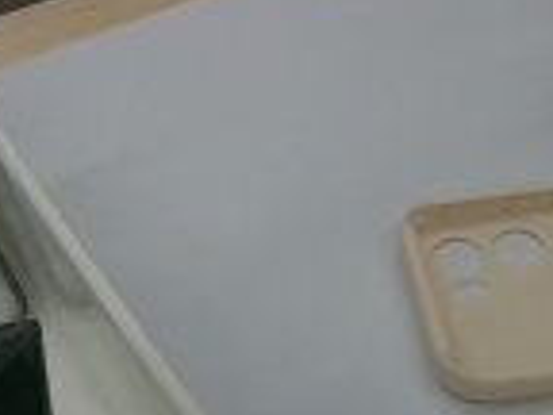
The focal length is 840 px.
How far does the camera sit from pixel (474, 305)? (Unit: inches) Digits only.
10.3
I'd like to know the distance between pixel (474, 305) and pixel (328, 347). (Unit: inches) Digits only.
1.9
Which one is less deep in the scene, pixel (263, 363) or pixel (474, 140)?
pixel (263, 363)
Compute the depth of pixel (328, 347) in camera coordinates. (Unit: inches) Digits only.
10.0
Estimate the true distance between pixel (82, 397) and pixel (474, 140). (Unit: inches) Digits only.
7.0
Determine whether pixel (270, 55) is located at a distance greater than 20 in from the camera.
No.
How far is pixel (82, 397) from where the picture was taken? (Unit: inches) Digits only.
9.7
